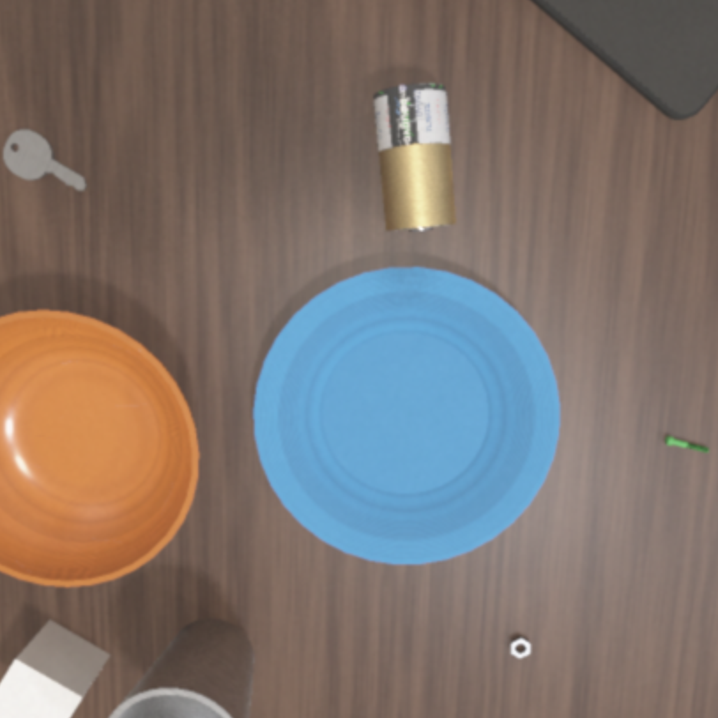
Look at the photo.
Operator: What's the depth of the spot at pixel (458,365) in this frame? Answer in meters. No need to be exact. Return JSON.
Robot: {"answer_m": 0.37}
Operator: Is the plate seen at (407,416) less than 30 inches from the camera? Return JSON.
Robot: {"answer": true}
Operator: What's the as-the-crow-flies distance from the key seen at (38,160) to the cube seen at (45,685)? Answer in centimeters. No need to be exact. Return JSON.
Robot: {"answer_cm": 26}
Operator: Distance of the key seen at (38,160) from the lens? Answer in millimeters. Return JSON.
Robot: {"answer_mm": 356}
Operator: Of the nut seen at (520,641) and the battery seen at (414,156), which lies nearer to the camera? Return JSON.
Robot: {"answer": "battery"}
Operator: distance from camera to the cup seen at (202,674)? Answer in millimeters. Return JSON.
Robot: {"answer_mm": 335}
